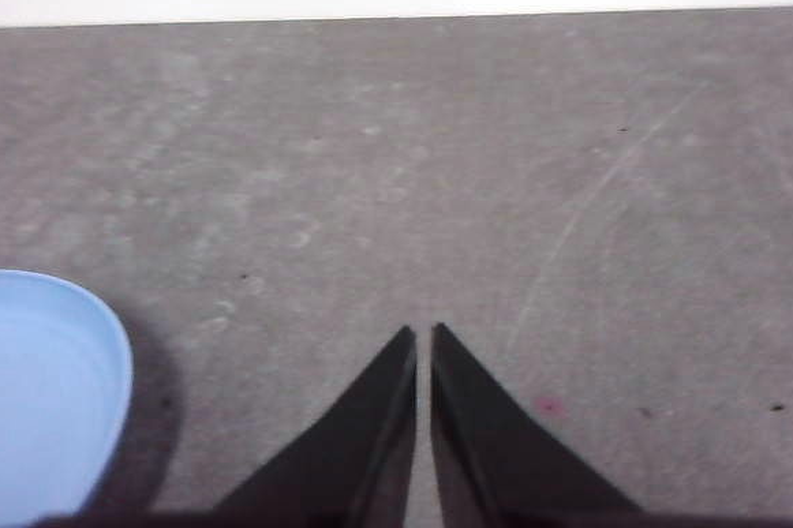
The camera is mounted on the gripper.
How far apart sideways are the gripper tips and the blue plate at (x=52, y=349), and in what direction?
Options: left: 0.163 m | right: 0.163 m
left: 0.163 m

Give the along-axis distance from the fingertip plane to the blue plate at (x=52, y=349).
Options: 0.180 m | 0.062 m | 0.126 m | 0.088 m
0.126 m

